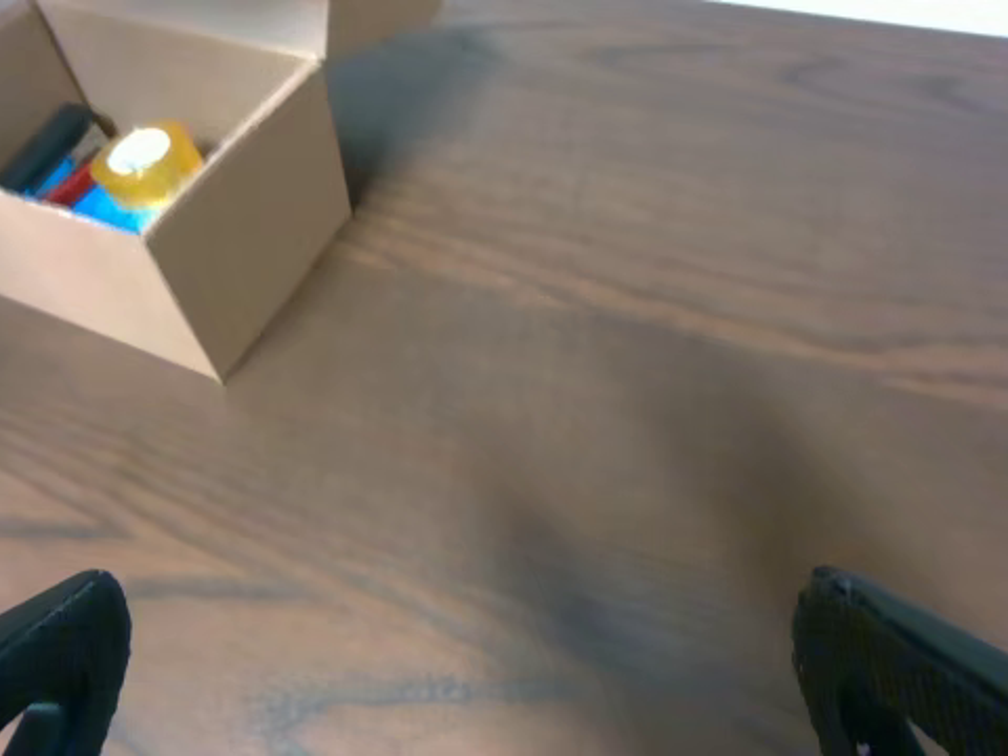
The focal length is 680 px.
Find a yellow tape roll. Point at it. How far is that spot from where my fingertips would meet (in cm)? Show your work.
Where the fingertips would meet: at (454, 625), depth ~ 9.5 cm
Yellow tape roll: at (148, 164), depth ~ 34.2 cm
Forward = object depth - fingertip depth = 34.2 - 9.5 = 24.7 cm
Right of the fingertips ~ -15.5 cm
Down from the fingertips ~ -14.1 cm
Distance = sqrt(forward**2 + right**2 + down**2) = sqrt(24.7**2 + (-15.5)**2 + (-14.1)**2) = 32.4 cm
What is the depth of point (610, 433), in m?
0.31
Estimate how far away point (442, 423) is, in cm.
32.1
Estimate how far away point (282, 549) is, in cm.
28.9
